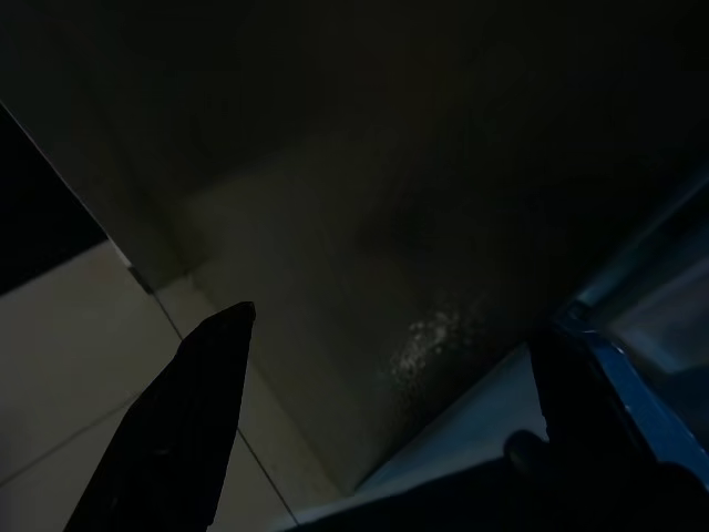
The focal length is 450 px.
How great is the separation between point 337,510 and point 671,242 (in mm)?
749

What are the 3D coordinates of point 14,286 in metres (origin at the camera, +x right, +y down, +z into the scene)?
(-0.718, 0.051, 0.913)

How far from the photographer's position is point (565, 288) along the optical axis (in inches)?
3.23

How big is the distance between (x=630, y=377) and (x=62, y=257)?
112.2cm

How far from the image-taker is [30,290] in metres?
0.91

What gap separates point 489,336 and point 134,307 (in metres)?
0.94

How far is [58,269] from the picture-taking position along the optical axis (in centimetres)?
93.9

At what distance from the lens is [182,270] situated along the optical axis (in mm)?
897

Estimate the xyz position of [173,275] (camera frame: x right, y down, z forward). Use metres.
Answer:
(-0.372, 0.027, 0.885)

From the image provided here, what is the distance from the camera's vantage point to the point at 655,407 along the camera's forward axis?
69 mm

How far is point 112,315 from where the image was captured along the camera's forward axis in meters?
0.89

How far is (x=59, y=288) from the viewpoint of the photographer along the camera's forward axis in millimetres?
915

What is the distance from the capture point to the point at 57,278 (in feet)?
3.04

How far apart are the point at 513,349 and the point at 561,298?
0.072 ft

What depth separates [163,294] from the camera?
0.92 metres

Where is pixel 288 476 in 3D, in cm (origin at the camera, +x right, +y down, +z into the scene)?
(-11.8, 35.4, 73.0)

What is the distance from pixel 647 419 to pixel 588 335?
0.061ft
